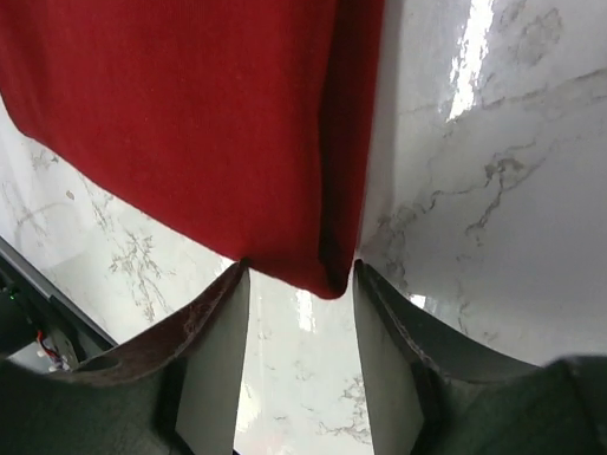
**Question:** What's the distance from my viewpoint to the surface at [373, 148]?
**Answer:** 5.0 inches.

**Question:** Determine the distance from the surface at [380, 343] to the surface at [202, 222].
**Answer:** 3.7 inches.

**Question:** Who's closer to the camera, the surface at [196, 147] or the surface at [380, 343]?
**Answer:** The surface at [380, 343].

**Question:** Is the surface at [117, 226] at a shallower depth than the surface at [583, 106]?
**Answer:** No.

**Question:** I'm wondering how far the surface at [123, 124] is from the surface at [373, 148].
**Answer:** 3.9 inches.

